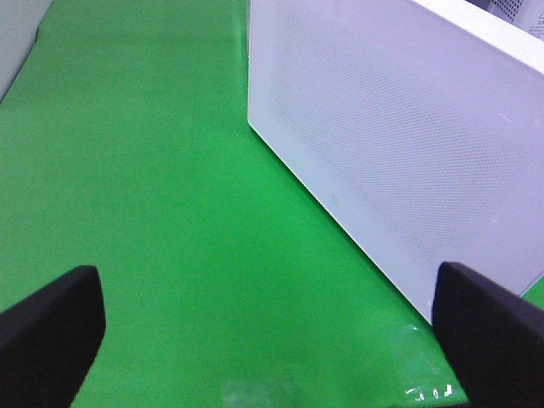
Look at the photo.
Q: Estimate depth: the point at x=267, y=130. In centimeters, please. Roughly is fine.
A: 52
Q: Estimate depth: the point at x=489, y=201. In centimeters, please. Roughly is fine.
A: 28
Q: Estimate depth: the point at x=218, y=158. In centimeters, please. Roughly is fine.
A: 52
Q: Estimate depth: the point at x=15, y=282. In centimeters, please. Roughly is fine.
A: 40
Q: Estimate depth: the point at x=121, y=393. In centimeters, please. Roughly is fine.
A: 35
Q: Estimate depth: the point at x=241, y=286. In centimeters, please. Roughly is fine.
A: 41
